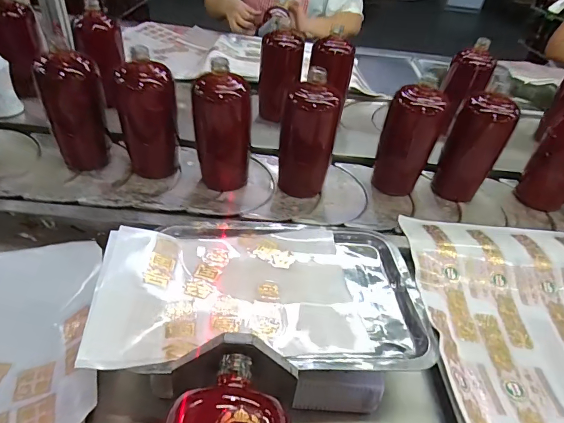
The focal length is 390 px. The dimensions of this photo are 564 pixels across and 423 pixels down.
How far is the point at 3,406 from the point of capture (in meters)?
0.353

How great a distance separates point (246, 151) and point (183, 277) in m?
0.241

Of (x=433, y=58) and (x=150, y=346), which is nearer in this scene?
(x=150, y=346)

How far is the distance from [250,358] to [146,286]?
165 mm

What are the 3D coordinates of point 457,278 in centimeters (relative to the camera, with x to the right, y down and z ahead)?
(23.4, 8.9, 51.8)

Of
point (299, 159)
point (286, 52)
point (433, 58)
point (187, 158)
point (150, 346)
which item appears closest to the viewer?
point (150, 346)

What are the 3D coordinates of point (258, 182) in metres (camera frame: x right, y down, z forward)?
(-0.038, -0.047, 0.638)

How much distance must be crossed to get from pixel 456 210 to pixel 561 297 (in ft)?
0.610

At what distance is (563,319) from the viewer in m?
0.495

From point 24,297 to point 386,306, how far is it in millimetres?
414

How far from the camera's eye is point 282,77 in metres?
0.762

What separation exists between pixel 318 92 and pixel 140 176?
30.4cm

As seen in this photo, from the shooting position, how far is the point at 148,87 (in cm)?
53.8

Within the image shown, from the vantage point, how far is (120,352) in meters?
0.330

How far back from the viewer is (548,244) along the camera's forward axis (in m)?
0.568

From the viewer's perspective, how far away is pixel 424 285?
20.00 inches

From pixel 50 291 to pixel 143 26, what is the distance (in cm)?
104.6

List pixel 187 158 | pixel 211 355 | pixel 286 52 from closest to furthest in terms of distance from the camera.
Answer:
pixel 211 355 → pixel 187 158 → pixel 286 52

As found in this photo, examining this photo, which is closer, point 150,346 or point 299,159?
point 150,346

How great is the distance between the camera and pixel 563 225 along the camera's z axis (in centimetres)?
63.8

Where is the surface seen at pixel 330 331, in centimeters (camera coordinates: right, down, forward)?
(4.9, 12.2, 39.5)

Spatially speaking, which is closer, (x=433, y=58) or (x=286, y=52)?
(x=286, y=52)

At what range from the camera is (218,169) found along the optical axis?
0.585 metres
